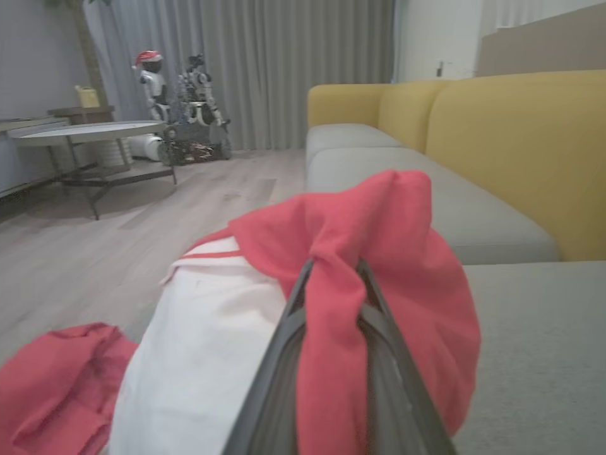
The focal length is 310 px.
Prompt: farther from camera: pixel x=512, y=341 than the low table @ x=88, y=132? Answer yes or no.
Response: No

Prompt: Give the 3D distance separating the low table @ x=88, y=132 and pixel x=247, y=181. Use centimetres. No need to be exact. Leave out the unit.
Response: 101

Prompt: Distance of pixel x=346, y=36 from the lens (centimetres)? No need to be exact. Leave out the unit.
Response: 332

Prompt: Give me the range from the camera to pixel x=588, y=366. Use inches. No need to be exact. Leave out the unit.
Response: 10

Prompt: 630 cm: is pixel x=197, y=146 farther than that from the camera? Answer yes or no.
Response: No

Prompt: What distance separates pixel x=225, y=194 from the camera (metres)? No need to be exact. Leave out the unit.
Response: 2.16

